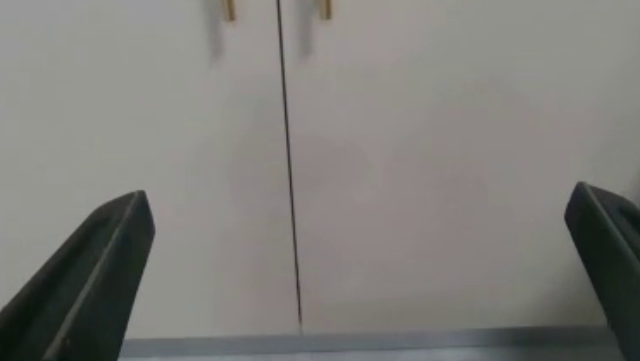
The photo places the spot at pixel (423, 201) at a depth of 654 millimeters.
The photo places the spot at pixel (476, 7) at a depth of 522 millimeters.
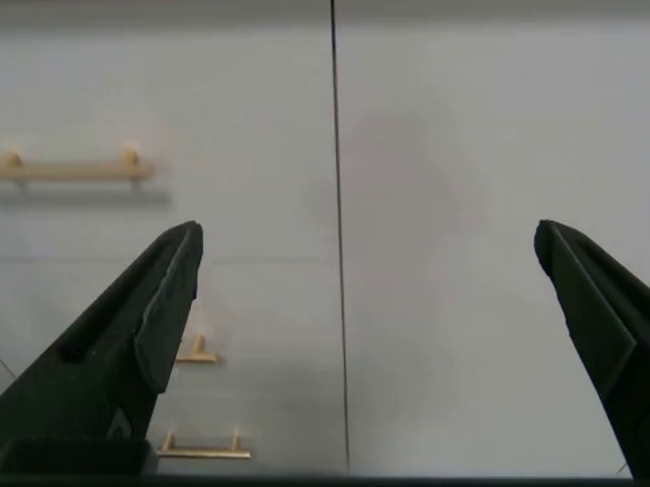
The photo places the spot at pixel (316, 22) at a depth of 252 millimeters.
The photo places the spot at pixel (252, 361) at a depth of 501 millimeters.
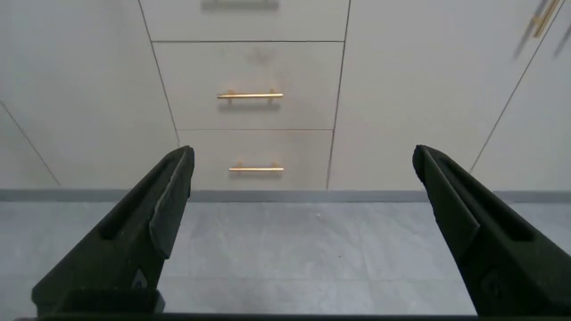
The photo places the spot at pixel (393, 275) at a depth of 811 millimeters.
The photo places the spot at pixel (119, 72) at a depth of 650 millimeters.
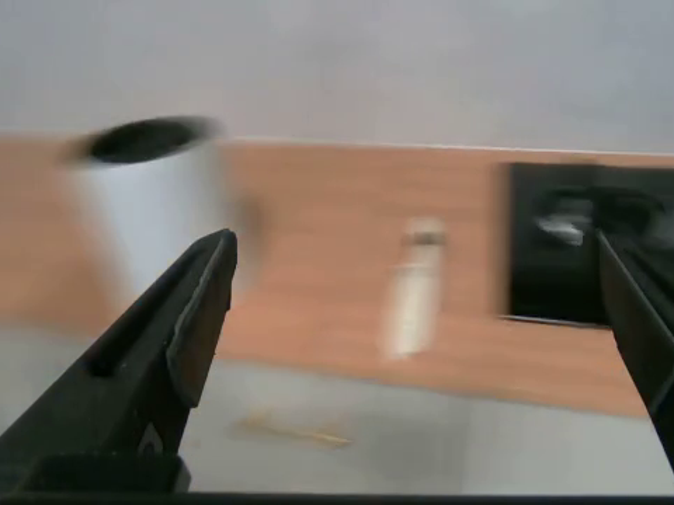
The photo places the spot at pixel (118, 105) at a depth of 1143 millimeters.
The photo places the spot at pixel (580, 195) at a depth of 682 millimeters.
